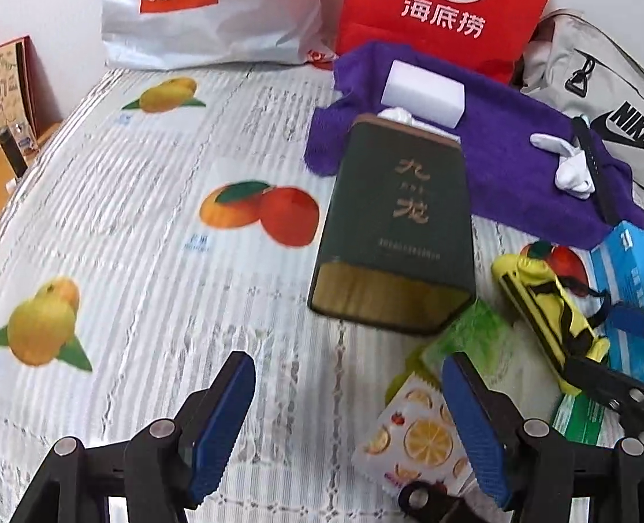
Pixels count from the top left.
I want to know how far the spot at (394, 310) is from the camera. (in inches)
7.4 inches.
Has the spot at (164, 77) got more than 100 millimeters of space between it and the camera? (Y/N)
Y.
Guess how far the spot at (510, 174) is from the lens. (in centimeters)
30.5 centimeters.
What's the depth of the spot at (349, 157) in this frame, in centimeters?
19.6 centimeters.
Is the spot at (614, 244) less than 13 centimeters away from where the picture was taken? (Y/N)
N.
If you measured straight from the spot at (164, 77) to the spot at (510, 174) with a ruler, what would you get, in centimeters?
37.6 centimeters.
